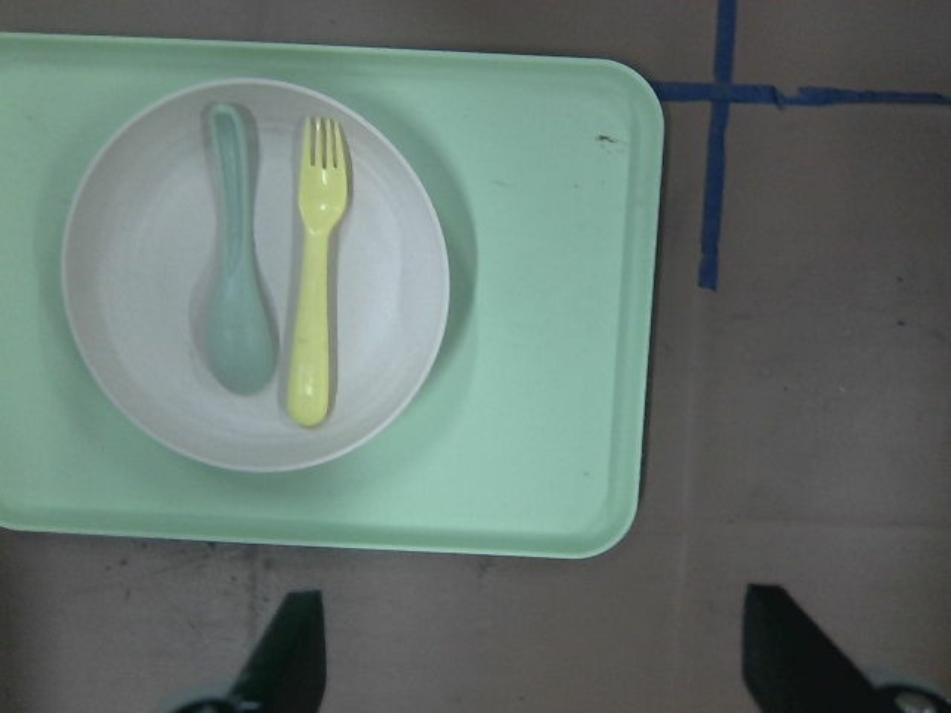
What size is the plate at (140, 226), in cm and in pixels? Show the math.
True size ≈ 20.6 cm
Edge pixels: (255, 79), (255, 470)
Apparent size = 470 - 79 = 391 px
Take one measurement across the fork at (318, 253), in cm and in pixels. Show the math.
True size ≈ 16.3 cm
Edge pixels: (306, 425), (329, 119)
Apparent size = √((329 - 306)² + (425 - 119)²) = 307 px
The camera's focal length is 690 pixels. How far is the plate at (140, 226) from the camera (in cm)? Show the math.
Distance from the camera = focal length × true size / apparent size = 690 × 20.6 / 391 = 36.4 cm
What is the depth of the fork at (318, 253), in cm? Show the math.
Distance from the camera = focal length × true size / apparent size = 690 × 16.3 / 307 = 36.6 cm
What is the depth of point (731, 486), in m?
0.392
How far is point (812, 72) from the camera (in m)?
0.367
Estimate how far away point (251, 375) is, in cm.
37.9
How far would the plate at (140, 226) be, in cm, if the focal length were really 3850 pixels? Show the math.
Distance from the camera = focal length × true size / apparent size = 3850 × 20.6 / 391 = 202.8 cm
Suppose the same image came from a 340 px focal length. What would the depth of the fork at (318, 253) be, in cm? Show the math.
Distance from the camera = focal length × true size / apparent size = 340 × 16.3 / 307 = 18.1 cm
